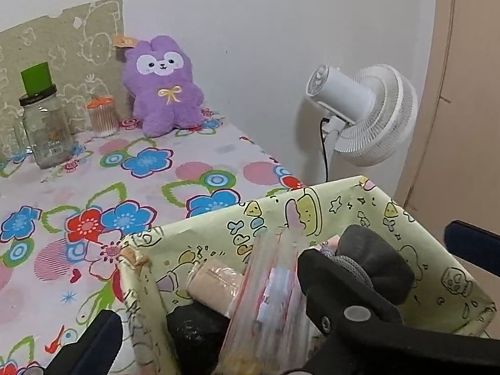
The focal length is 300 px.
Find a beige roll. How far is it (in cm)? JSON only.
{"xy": [217, 281], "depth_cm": 19.3}
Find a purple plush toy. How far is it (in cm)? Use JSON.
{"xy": [164, 88], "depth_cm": 47.9}
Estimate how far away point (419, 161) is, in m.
1.032
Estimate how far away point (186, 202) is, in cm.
35.9
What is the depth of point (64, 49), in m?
0.441
